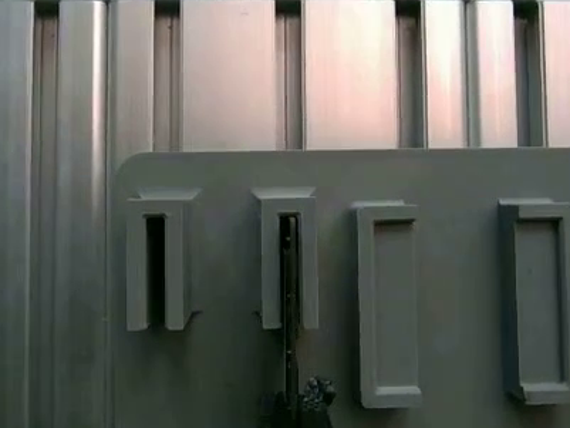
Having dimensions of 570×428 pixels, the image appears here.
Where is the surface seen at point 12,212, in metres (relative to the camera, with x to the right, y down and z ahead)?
(-0.087, 0.000, 0.174)

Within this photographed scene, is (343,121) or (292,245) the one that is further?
(343,121)

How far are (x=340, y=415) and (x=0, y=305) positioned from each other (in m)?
0.112

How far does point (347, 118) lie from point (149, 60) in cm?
6.7

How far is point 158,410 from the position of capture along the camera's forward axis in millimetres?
176

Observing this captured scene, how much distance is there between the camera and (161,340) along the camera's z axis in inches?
6.90

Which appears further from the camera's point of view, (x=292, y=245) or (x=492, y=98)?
(x=492, y=98)

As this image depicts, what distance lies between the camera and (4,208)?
6.85 inches

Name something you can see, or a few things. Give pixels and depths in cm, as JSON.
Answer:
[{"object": "ram", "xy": [290, 297], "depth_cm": 15.9}, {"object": "holder block", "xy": [449, 292], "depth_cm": 18.0}]

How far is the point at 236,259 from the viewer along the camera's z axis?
0.175 meters

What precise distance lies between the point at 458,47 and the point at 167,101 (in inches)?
3.83

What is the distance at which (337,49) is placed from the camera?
18.1 cm

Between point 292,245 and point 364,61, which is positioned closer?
point 292,245

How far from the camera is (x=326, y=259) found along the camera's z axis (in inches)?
6.96

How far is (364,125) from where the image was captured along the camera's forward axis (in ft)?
0.598

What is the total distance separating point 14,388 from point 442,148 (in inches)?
6.09

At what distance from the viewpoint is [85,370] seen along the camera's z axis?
177 mm

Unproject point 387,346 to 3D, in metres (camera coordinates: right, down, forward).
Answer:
(0.030, 0.038, 0.170)
